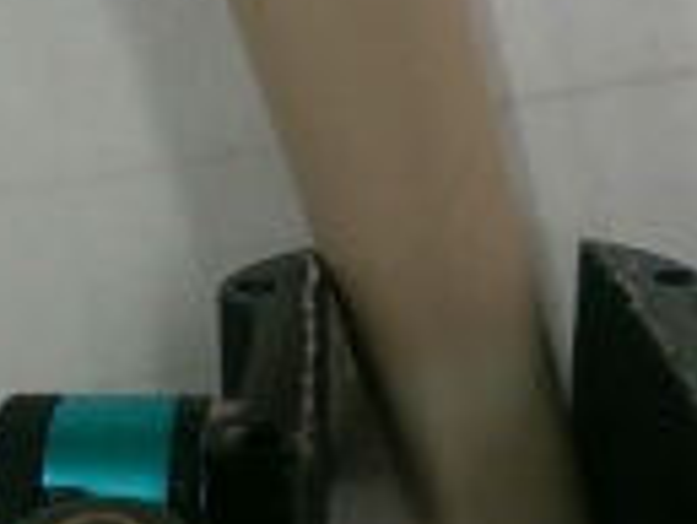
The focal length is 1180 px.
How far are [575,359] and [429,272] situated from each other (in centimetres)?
1.5

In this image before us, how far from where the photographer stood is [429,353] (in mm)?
90

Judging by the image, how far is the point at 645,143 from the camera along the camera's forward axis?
0.363 feet

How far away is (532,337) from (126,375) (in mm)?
41

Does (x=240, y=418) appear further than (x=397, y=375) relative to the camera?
No

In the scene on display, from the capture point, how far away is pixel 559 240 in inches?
4.33

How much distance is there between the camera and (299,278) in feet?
0.31

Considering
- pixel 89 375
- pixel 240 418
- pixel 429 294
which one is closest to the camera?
pixel 240 418

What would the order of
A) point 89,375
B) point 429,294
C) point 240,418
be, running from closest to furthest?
point 240,418 < point 429,294 < point 89,375

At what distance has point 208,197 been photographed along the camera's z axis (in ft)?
0.37

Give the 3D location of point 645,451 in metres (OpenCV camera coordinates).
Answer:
(0.020, 0.013, 0.079)

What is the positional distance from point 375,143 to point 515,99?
0.03 metres

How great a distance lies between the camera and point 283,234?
0.11m

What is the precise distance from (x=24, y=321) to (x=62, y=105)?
0.02 metres

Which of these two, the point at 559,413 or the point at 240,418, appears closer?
the point at 240,418

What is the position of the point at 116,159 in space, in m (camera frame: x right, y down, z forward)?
(-0.022, -0.010, 0.112)

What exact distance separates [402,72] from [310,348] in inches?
0.89

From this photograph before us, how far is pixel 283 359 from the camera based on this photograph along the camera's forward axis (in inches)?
2.99

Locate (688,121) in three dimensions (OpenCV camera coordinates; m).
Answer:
(0.032, -0.013, 0.111)

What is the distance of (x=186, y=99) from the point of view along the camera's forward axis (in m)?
0.11

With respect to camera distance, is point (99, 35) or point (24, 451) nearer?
point (24, 451)

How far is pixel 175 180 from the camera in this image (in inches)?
4.39
